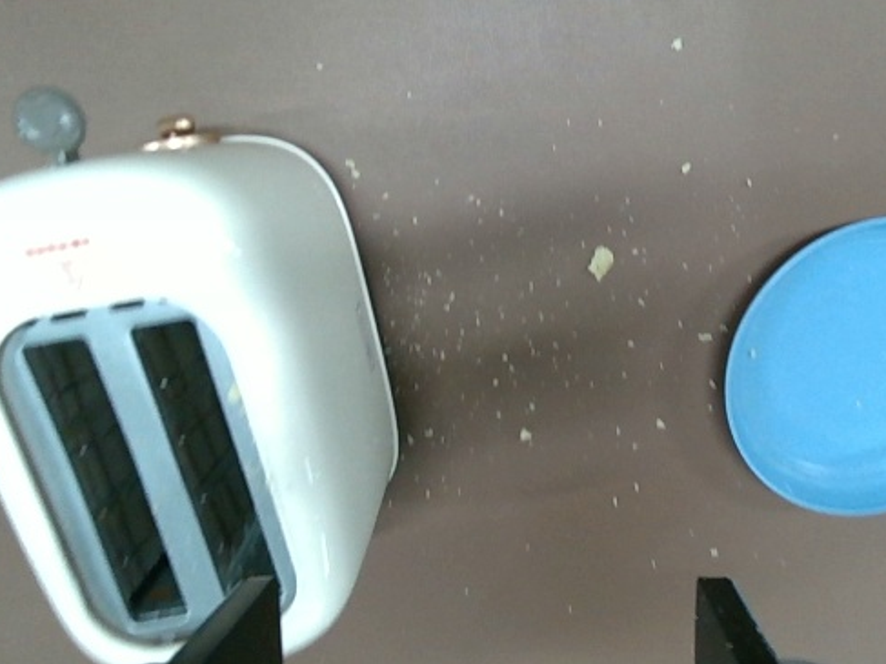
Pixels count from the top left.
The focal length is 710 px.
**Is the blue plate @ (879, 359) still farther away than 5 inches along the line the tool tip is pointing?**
yes

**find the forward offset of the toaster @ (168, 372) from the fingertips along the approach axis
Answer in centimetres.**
12.7 centimetres in the pointing direction.

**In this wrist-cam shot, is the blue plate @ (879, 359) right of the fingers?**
yes

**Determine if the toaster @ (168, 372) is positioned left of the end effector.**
yes

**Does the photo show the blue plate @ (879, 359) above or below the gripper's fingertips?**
The blue plate @ (879, 359) appears above the gripper's fingertips in the photo.

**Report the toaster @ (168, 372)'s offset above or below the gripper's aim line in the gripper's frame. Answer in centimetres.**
Go 3.3 centimetres up.

